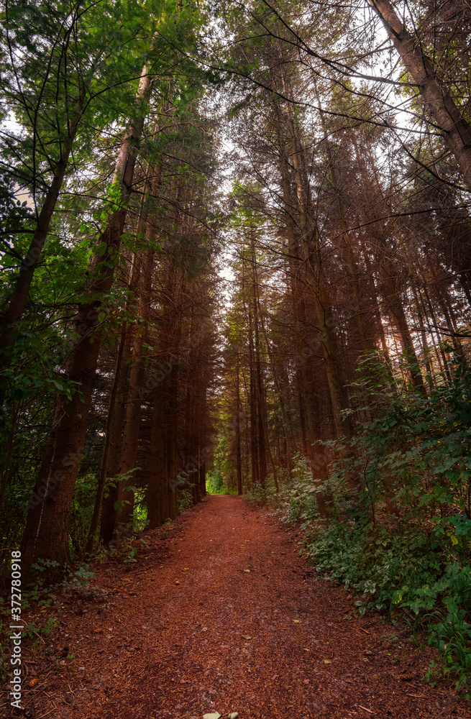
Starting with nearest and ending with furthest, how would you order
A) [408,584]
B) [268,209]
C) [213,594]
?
1. [408,584]
2. [213,594]
3. [268,209]

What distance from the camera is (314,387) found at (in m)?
11.5

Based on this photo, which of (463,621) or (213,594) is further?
(213,594)

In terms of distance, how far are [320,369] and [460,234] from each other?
22.6 ft

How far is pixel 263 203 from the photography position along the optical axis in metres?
6.86

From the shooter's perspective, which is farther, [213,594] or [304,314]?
[304,314]

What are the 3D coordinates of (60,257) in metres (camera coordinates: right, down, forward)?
(-2.33, -1.35, 3.93)

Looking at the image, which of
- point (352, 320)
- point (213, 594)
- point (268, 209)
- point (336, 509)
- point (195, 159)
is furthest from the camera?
point (352, 320)

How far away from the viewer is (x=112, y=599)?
4.04 meters

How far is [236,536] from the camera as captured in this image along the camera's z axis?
25.4 ft

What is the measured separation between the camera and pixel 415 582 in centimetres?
321

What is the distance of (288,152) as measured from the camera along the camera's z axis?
8.15 m

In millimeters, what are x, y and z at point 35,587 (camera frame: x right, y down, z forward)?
(-2384, 2722, 3523)

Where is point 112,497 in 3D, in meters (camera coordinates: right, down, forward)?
(-2.70, 3.04, 6.49)

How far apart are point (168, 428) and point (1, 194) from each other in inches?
359

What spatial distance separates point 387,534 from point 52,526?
4519 millimetres

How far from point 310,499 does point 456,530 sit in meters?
5.51

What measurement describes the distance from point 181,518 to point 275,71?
1246 cm

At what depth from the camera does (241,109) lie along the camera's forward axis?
448 centimetres

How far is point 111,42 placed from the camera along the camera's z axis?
3713 mm

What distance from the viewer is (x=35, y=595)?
135 inches

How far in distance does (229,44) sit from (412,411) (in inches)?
203

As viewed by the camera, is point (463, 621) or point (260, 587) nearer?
point (463, 621)
